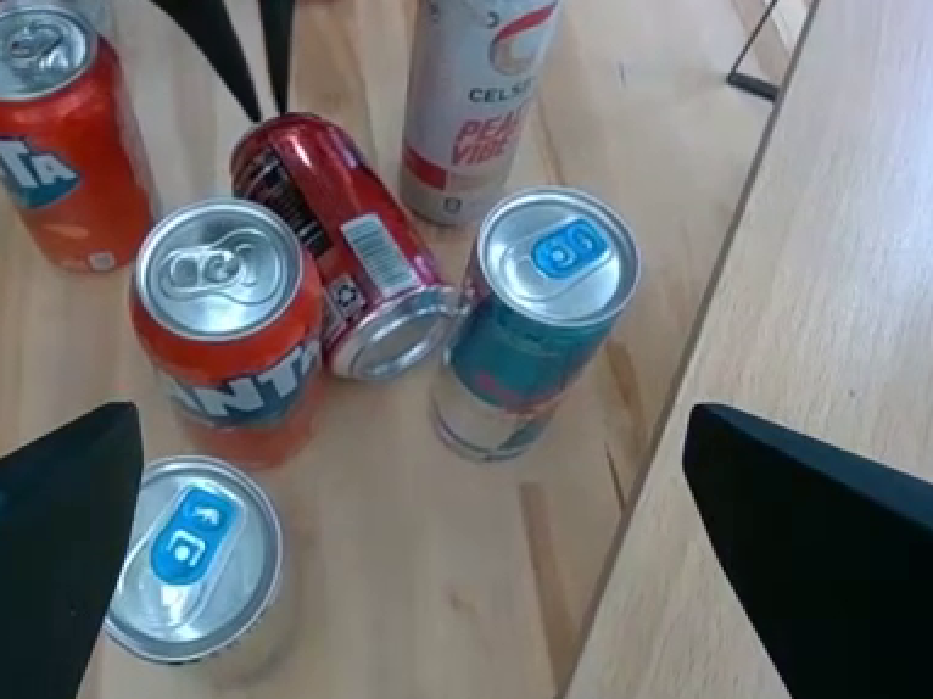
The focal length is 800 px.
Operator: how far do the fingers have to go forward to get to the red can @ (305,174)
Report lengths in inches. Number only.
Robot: 9.8
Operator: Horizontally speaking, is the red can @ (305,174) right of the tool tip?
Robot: No.
